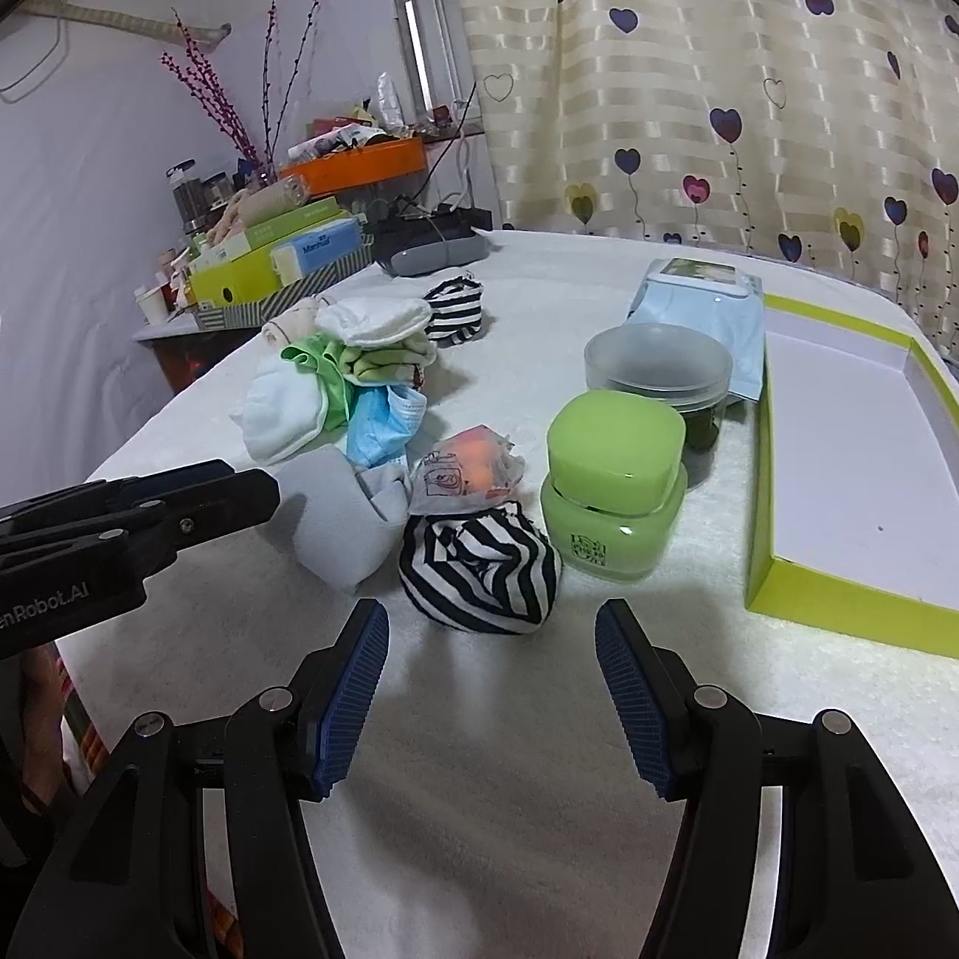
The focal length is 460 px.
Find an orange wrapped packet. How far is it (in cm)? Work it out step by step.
Location: (469, 465)
Opposite edges: (411, 473), (524, 466)
Size in pixels = √((524 − 411)² + (473 − 466)²) = 113 px
Physical size ≈ 4.7 cm
Distance = focal length × physical size ÷ size in pixels = 460 × 4.7 ÷ 113 = 19.1 cm
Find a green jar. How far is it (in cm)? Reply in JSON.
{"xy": [613, 491], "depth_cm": 14.3}
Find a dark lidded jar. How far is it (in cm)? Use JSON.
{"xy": [661, 369], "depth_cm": 17.8}
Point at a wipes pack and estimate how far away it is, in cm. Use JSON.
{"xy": [701, 310], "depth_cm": 21.7}
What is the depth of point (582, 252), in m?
0.502
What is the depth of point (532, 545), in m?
0.163
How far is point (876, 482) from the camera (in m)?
0.181
